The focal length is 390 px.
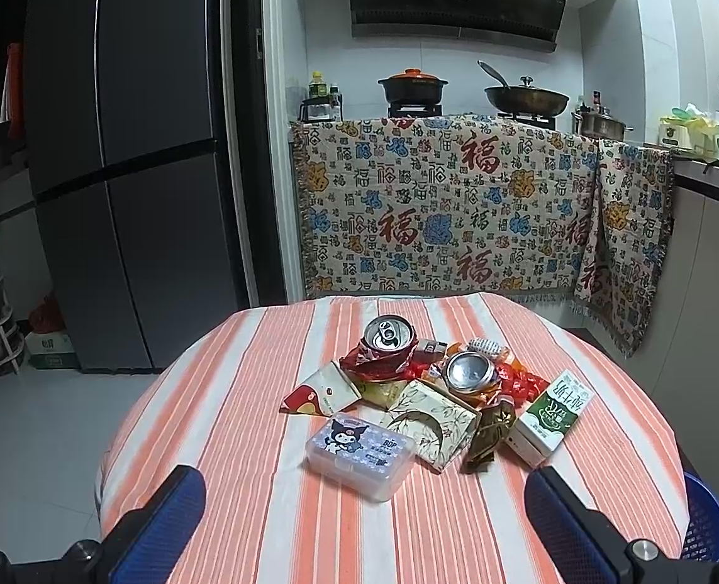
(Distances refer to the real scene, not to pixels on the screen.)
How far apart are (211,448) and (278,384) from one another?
5.31 inches

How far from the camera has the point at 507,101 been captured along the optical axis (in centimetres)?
122.5

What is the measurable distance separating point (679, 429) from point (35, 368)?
2.695m

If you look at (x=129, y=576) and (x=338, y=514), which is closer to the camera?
(x=129, y=576)

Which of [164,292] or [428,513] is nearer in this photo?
[428,513]

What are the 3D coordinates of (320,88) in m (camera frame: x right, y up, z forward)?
(-0.151, 0.805, 1.362)

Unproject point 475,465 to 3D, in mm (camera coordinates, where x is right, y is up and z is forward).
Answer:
(111, -161, 325)

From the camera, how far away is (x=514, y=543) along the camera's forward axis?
0.815ft

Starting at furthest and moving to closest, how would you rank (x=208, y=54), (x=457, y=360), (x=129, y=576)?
(x=208, y=54)
(x=457, y=360)
(x=129, y=576)

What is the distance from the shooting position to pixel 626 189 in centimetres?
93.4

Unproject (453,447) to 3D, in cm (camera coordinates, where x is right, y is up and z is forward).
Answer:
(8.8, -14.1, 32.6)

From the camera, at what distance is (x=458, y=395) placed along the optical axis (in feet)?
1.221

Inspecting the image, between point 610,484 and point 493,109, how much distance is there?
5.378ft

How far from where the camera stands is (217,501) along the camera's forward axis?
30.8 cm

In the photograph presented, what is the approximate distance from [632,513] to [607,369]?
0.238 meters

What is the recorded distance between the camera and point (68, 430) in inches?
44.57

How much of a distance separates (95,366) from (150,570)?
171.7 centimetres

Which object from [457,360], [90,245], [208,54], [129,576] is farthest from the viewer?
[90,245]

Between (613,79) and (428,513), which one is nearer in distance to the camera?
(428,513)

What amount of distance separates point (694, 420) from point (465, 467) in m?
0.828

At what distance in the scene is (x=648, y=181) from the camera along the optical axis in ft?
2.731

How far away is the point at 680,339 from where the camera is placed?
0.752 m

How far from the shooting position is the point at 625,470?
11.15 inches
